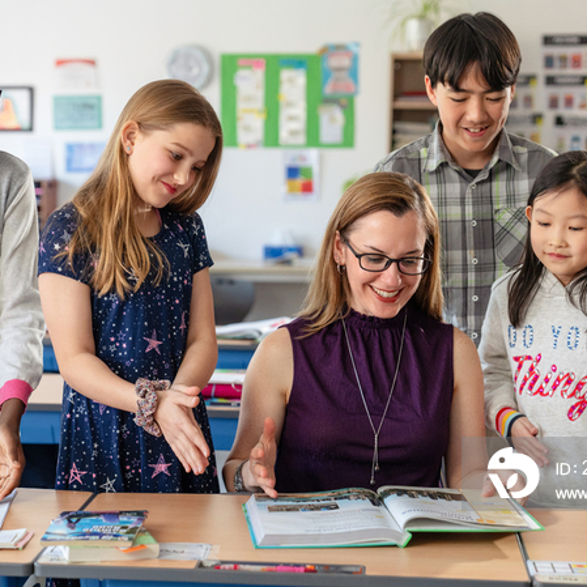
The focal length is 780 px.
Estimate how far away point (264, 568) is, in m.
1.174
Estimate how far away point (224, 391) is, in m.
2.475
